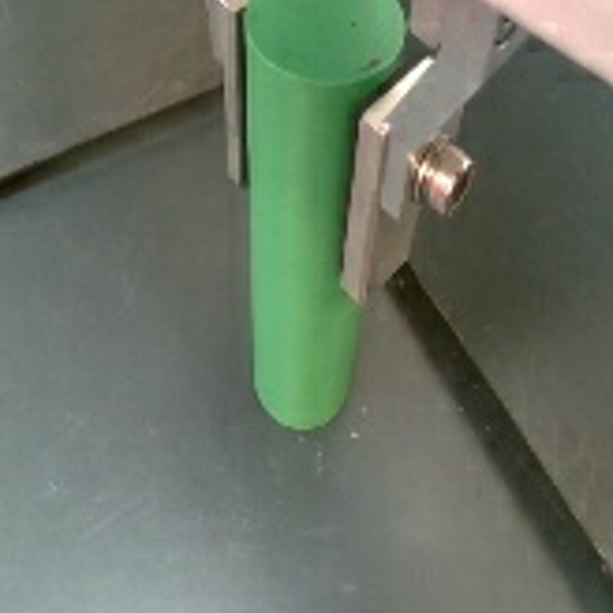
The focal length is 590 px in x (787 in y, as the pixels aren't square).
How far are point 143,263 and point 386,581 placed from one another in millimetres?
121

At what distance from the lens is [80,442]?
0.18m

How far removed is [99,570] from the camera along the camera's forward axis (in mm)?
165

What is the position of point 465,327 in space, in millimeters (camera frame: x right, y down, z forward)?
(51, 5, 193)

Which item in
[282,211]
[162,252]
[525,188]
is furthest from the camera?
[162,252]

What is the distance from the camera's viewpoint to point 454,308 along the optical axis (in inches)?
7.74

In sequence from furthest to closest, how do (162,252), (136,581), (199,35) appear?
1. (199,35)
2. (162,252)
3. (136,581)

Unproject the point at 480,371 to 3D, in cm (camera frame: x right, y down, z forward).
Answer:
(5.5, 1.6, 19.0)

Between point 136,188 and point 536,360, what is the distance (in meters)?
0.16

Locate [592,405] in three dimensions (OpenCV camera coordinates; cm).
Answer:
(8.1, 2.1, 16.9)

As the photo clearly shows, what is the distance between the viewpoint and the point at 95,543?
16.8 cm

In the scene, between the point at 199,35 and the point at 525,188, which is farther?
the point at 199,35

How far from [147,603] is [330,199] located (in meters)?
0.10

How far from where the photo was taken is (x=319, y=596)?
16.5 cm

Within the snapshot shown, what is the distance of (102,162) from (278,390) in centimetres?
11.6

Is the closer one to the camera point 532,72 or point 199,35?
point 532,72

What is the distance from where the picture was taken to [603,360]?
169mm

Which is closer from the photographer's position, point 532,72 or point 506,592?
point 506,592

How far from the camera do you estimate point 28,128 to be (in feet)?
0.74

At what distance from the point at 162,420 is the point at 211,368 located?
2.1cm

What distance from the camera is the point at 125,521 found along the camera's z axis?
0.17 meters

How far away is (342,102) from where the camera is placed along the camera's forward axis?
0.391ft

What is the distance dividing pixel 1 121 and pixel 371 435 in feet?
0.55
